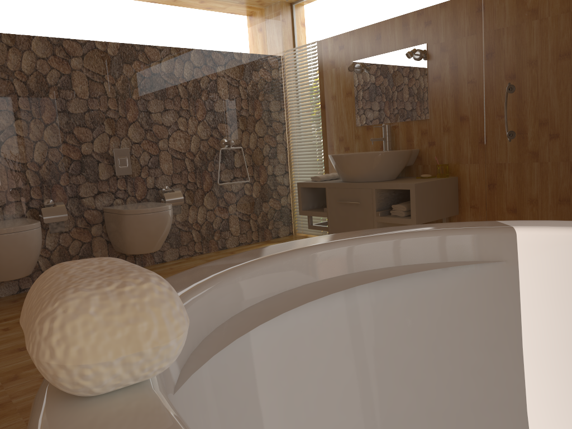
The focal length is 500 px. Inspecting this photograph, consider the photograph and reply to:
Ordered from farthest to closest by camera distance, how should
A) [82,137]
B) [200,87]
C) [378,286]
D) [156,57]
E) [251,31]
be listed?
[251,31]
[200,87]
[156,57]
[82,137]
[378,286]

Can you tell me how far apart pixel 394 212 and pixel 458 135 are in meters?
0.69

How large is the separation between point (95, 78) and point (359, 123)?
6.72 ft

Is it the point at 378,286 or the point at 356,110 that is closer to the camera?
the point at 378,286

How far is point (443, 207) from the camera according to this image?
3345mm

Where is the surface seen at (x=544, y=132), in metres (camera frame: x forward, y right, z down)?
(2.43, 1.27, -0.40)

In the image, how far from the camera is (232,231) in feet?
14.4

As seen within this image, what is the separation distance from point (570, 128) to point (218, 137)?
270cm

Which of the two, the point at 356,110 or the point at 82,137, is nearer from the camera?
the point at 82,137

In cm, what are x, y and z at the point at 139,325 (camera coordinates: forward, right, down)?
(31, -9, 7)

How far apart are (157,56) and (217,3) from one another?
29.7 inches

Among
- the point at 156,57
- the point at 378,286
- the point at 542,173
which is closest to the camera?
the point at 378,286

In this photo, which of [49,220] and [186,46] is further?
[186,46]

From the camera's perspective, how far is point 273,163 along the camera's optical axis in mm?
4646

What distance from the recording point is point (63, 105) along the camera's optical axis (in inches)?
136

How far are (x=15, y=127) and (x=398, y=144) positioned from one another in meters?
2.69

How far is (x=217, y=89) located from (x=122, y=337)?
13.5 ft

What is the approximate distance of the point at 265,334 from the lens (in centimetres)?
68

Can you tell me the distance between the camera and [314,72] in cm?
437

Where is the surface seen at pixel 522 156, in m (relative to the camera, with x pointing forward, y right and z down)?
(2.44, 1.17, -0.29)

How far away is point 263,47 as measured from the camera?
4.50 meters

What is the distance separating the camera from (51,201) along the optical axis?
341cm

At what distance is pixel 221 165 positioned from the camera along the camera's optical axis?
4283mm
